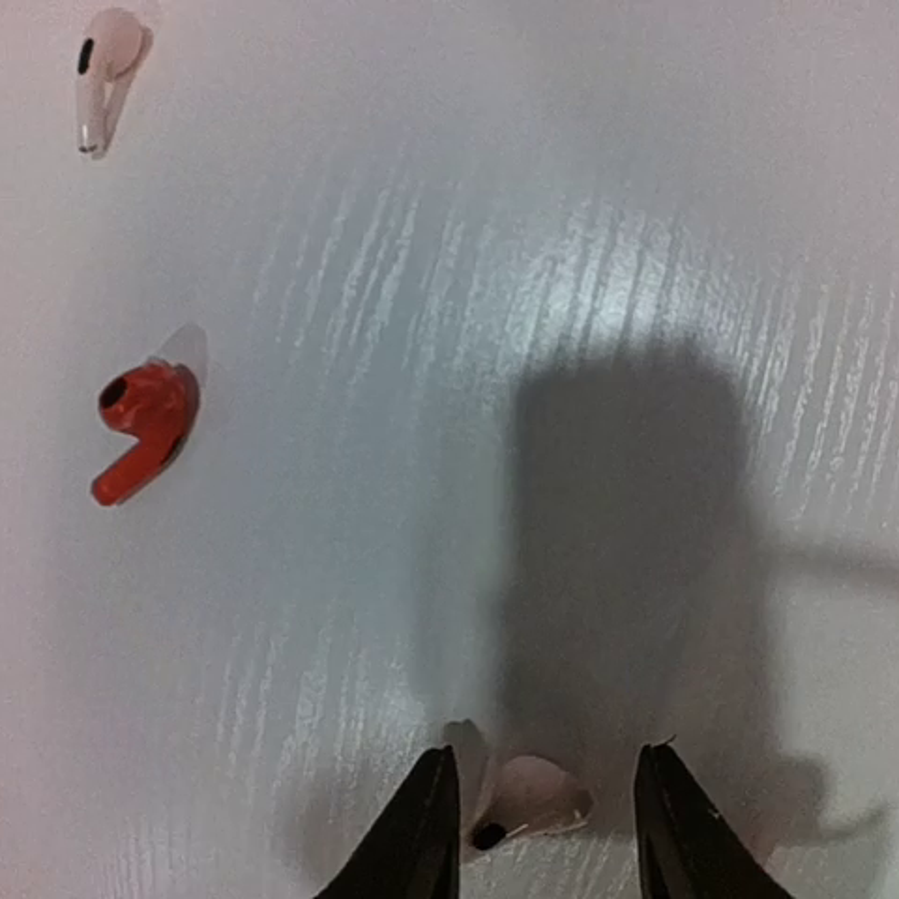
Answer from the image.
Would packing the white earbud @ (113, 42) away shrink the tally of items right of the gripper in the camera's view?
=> no
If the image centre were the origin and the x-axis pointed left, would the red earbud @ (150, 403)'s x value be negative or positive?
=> positive
